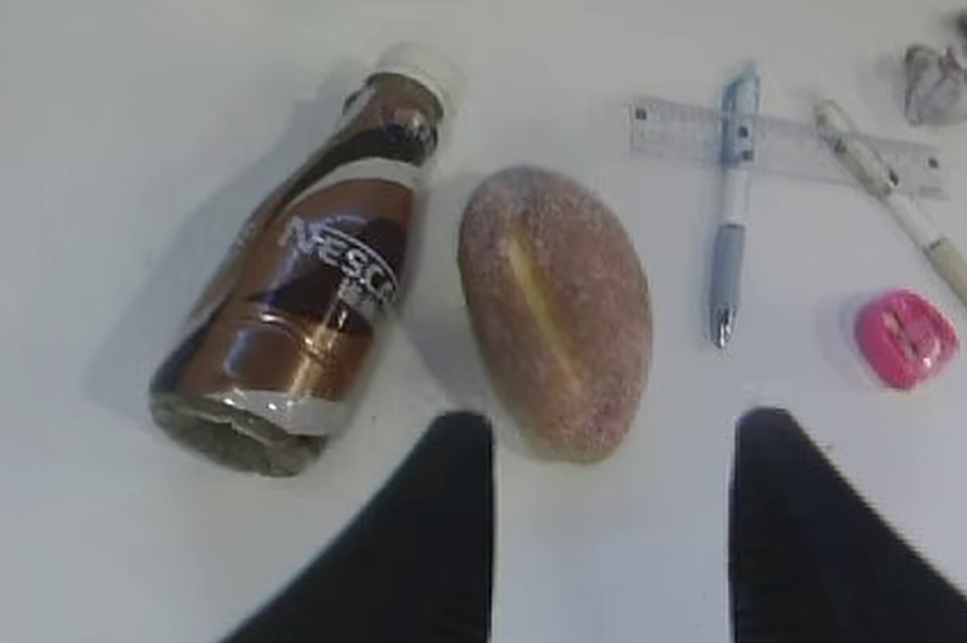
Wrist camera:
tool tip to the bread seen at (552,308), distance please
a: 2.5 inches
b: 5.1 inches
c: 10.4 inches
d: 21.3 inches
c
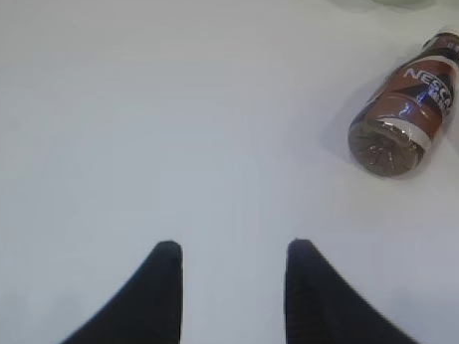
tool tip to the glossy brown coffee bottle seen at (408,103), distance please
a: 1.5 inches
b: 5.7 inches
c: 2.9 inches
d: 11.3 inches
d
